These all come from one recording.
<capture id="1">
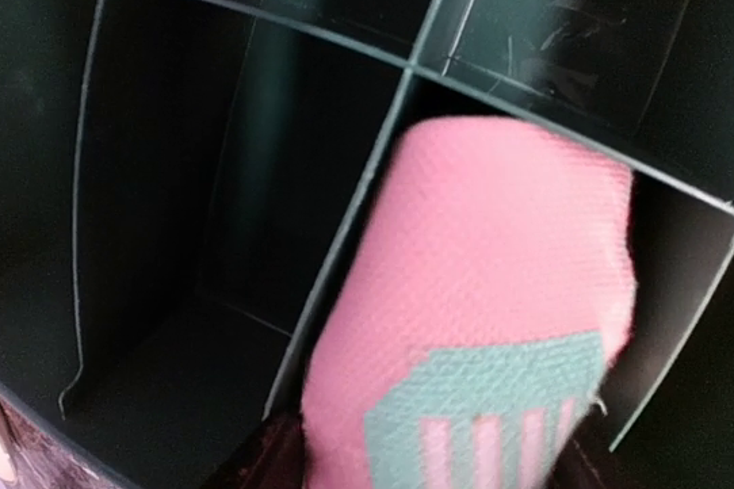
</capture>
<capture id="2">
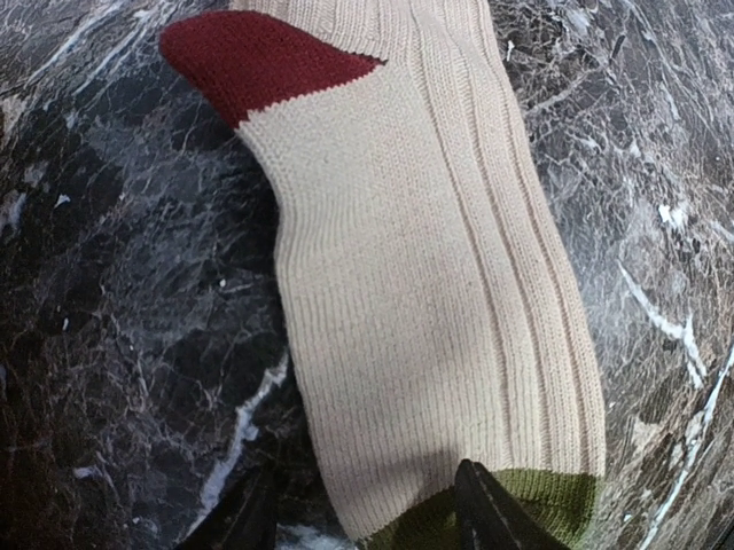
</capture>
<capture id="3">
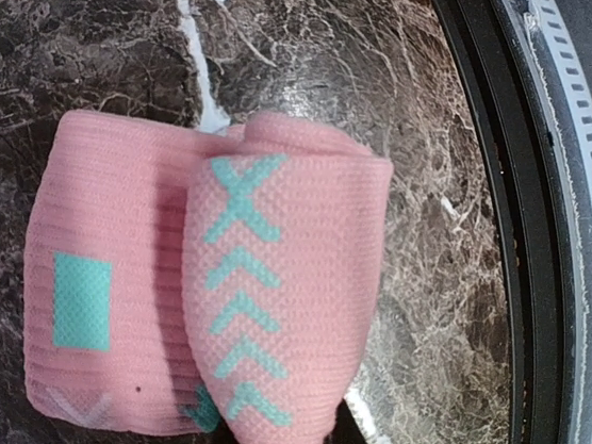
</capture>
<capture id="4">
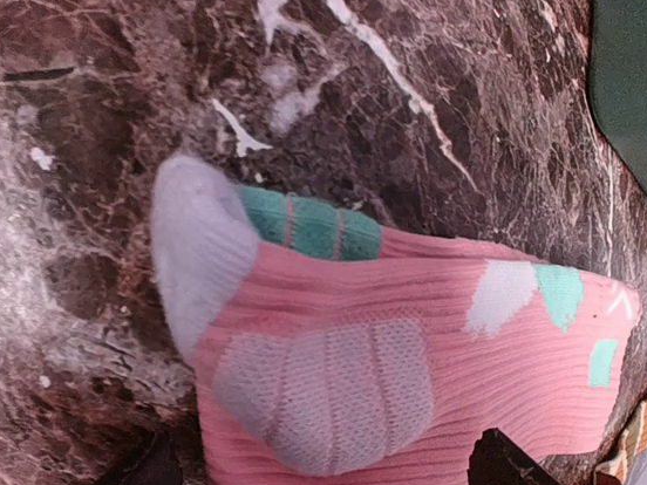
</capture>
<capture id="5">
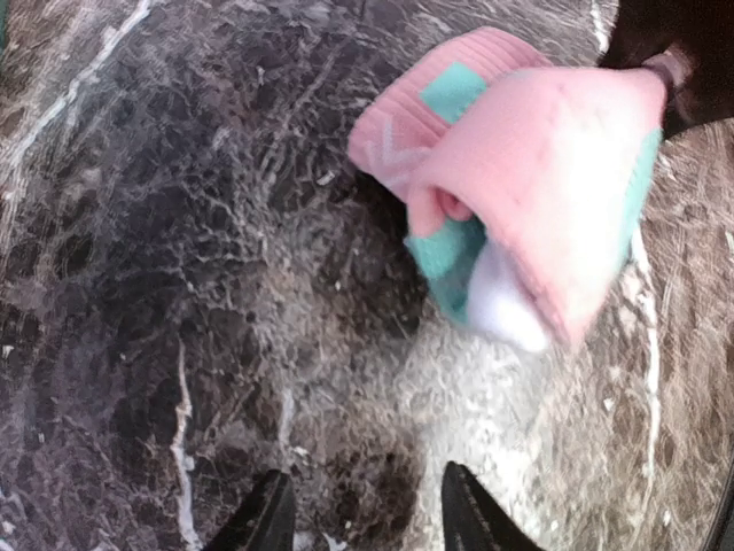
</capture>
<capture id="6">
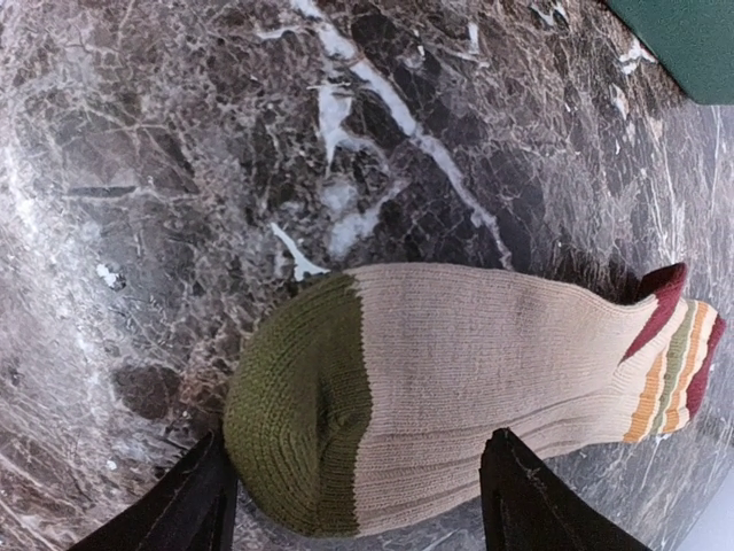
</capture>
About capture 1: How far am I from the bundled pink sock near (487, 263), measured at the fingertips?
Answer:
approx. 5.0 cm
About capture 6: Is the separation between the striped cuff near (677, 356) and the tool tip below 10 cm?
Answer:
no
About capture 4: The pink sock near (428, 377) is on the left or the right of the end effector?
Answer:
right
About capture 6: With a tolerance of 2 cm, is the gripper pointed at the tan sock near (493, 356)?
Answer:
no
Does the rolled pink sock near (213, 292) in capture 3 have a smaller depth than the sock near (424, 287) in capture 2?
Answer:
yes
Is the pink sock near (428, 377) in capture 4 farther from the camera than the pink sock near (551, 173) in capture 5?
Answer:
yes
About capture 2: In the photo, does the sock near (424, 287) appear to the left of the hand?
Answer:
no
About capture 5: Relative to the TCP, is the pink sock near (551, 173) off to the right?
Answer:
yes
